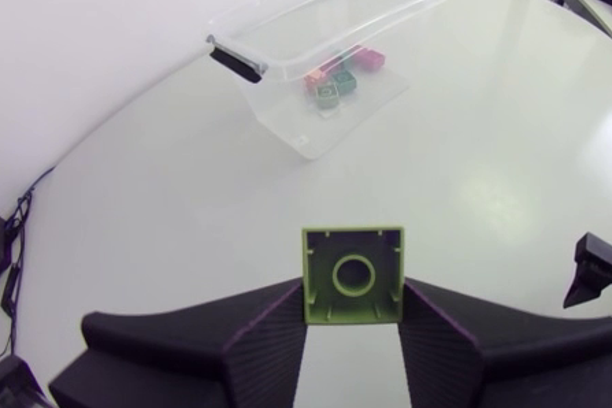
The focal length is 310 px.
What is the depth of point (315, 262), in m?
0.102
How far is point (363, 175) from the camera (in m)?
0.400
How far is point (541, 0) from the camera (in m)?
0.722
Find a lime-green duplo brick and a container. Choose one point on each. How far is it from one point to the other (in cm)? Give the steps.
Lime-green duplo brick: pixel (352, 256), depth ~ 10.0 cm
Container: pixel (290, 40), depth ~ 41.8 cm
Gap in the image plane ~ 27.7 cm
Depth gap = 41.8 - 10.0 = 31.8 cm
Straight-line distance = sqrt(gap in the image plane**2 + depth gap**2) = sqrt(27.7**2 + 31.8**2) = 42.2 cm
